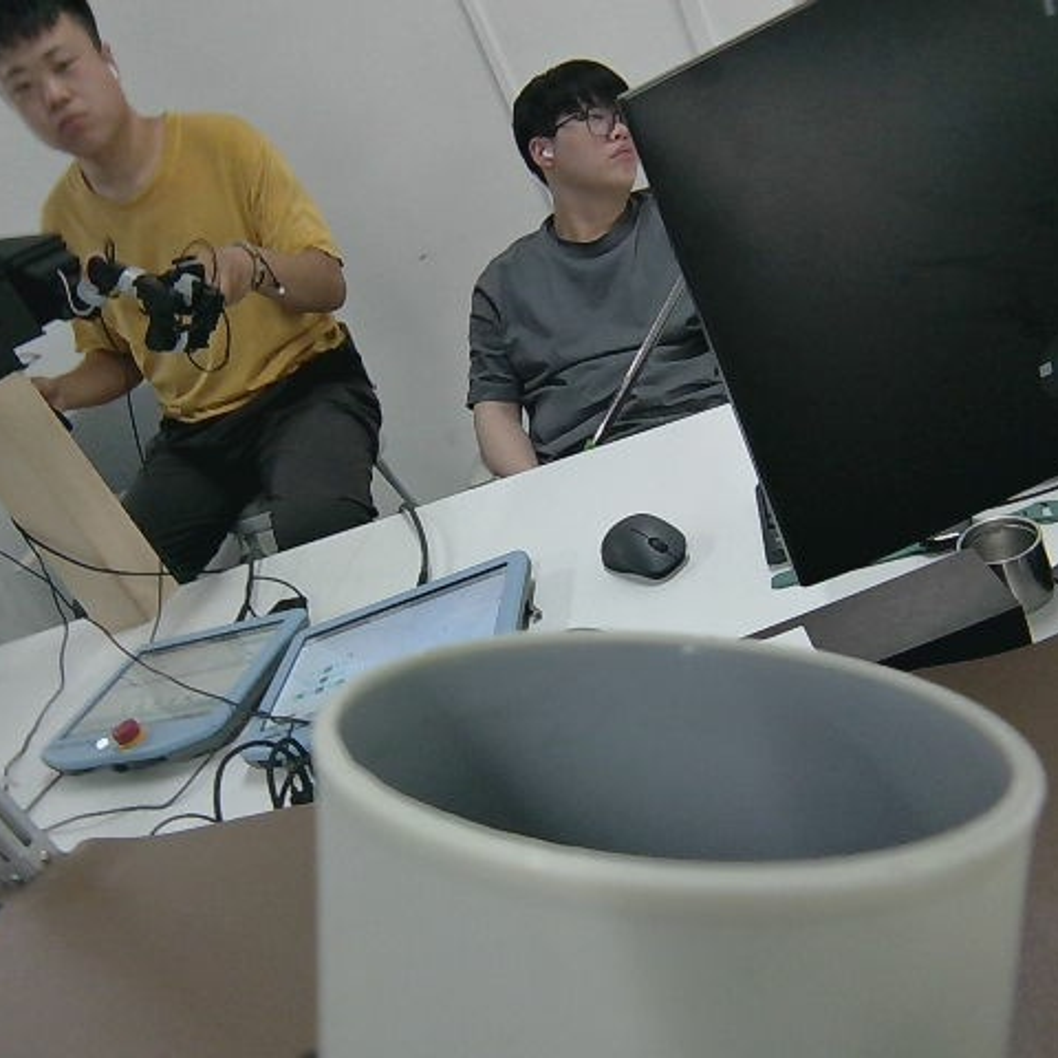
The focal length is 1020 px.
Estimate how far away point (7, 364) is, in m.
1.361
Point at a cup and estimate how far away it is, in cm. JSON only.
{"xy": [682, 838], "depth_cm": 15.7}
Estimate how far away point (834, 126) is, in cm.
51.3
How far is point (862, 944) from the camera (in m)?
0.093
